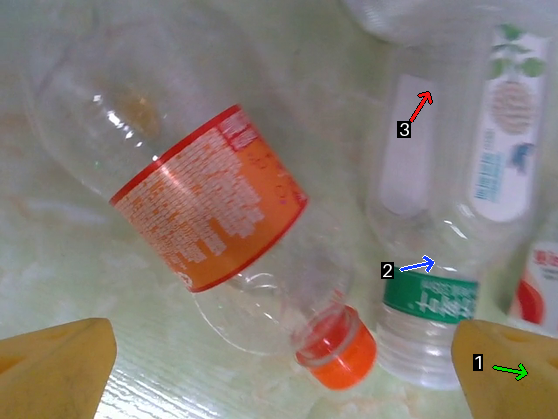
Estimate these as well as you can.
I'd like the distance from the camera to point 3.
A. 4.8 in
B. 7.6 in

B. 7.6 in

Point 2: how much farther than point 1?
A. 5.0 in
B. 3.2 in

B. 3.2 in

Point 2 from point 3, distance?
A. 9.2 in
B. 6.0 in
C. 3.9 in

C. 3.9 in

